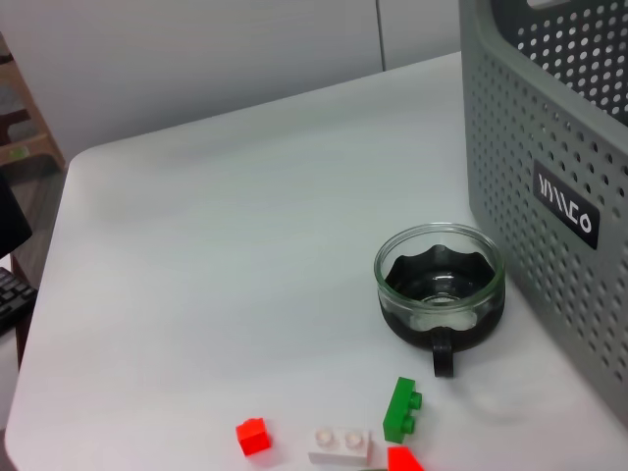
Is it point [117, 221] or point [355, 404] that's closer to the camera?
Point [355, 404]
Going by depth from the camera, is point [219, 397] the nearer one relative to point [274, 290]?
Yes
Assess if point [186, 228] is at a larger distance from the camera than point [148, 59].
No
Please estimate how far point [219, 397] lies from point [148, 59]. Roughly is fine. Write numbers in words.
Forty-three centimetres
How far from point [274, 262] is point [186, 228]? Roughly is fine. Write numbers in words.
Ten centimetres
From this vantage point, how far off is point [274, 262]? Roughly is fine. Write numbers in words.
Forty-five centimetres
